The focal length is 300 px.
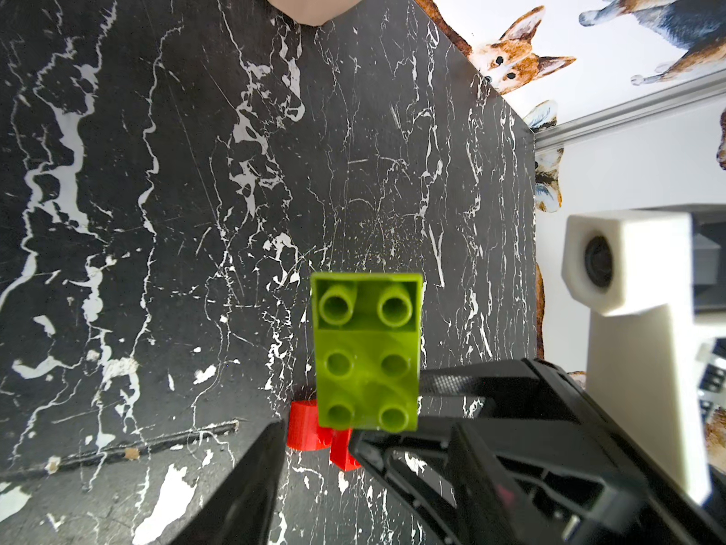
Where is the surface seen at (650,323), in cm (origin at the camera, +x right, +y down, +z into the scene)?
(8.7, 1.4, 9.0)

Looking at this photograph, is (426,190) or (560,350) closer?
(426,190)

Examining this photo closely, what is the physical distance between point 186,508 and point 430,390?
0.613ft

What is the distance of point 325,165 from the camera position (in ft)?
0.925

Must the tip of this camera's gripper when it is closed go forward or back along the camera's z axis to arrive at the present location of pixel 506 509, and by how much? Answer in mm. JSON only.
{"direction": "back", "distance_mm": 32}

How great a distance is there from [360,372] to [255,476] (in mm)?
35

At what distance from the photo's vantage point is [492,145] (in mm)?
516

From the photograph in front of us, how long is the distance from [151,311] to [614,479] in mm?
232

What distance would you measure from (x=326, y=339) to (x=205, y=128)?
19.7 cm

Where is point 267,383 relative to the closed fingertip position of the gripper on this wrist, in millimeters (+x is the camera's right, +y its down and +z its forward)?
(-77, 32, 144)

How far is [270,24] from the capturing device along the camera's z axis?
249mm

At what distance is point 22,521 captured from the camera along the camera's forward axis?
0.156m

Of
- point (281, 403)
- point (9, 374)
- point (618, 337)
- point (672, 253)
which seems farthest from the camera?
point (281, 403)

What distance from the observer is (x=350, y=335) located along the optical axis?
0.087 metres

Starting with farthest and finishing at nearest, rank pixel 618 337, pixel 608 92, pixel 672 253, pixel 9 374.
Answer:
pixel 608 92, pixel 9 374, pixel 618 337, pixel 672 253

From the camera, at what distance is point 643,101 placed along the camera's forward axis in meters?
0.587

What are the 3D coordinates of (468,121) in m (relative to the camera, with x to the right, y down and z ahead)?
(0.162, -0.218, 0.462)

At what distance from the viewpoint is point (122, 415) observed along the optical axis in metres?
0.182

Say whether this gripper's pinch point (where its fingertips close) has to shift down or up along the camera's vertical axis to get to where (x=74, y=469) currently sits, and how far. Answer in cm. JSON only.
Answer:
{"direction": "down", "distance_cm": 5.1}

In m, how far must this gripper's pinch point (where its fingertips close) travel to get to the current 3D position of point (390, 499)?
0.295

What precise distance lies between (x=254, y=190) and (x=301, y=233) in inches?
1.94

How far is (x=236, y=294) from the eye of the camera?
22.7 cm

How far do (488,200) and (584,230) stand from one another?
1.412 feet

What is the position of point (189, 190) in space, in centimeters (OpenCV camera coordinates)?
(-11.7, -5.2, 20.7)

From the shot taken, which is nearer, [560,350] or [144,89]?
[144,89]

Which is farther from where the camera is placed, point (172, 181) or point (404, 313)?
point (172, 181)

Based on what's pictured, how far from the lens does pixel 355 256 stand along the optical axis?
0.303 metres
